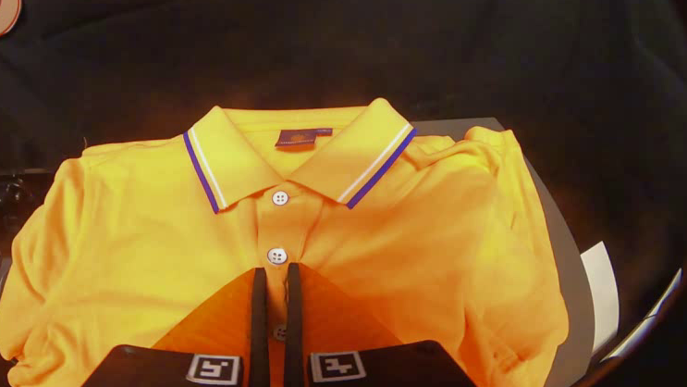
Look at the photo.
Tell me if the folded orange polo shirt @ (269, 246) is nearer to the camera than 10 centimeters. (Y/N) N
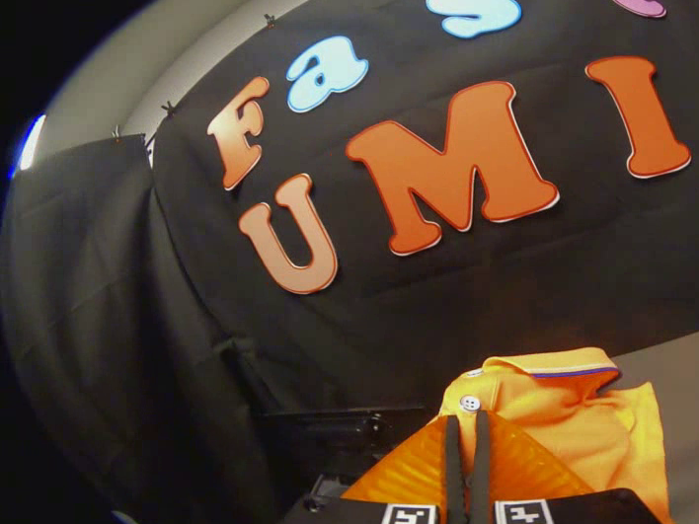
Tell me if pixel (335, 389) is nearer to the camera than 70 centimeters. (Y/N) N
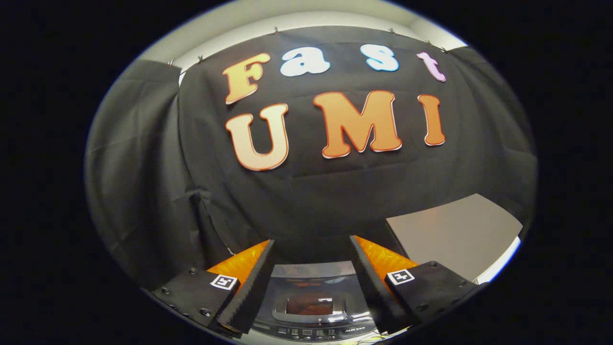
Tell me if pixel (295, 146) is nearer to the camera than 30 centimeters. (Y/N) N
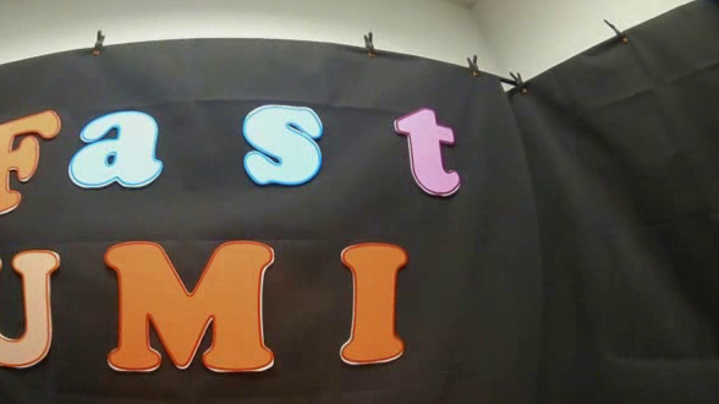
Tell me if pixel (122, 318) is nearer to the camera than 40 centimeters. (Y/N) N
